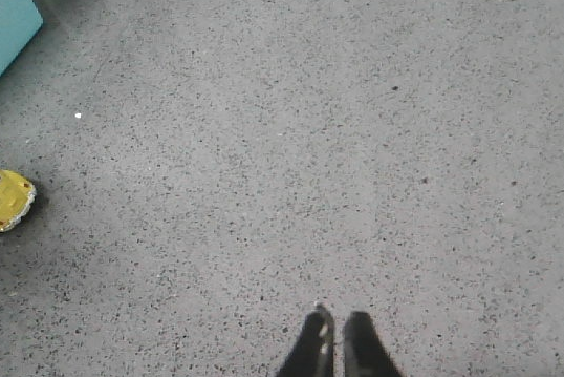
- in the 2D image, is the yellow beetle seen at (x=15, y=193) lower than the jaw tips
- No
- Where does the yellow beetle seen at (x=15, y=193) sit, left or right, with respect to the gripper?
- Left
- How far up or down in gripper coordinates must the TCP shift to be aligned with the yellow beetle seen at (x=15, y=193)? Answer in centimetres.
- Down 5.2 cm
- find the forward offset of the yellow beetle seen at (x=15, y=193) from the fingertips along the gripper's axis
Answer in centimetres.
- About 26.4 cm
